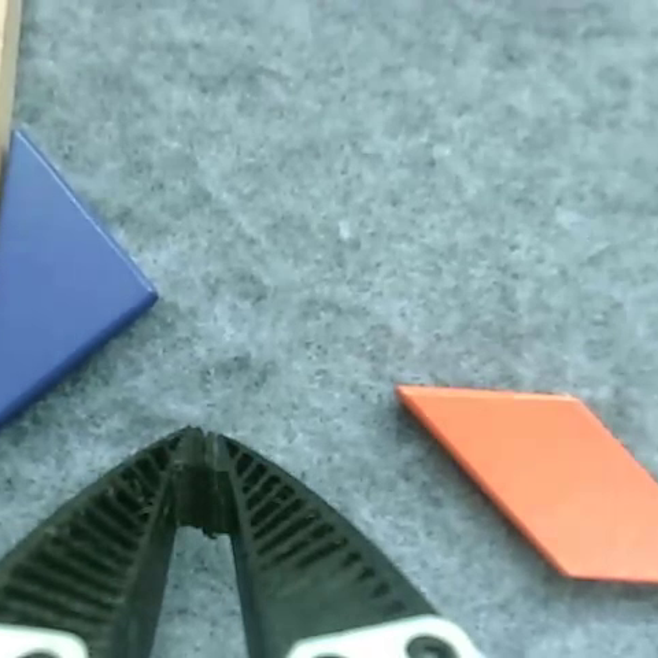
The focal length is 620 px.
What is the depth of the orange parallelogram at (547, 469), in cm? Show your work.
Actual size ≈ 2.7 cm
Opposite edges: (503, 513), (598, 420)
Size in pixels = √((598 − 503)² + (513 − 420)²) = 133 px
Distance from the camera = focal length × actual size / size in pixels = 620 × 2.7 / 133 = 12.6 cm
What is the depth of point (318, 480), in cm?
13.1
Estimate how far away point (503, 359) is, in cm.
13.6
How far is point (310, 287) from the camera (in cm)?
13.7
